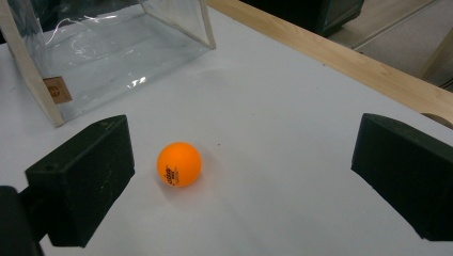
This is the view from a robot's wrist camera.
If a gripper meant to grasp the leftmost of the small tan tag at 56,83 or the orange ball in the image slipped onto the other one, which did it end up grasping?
the orange ball

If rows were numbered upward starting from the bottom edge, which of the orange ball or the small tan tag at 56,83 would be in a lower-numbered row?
the orange ball

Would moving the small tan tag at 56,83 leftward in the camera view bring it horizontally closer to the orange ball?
no

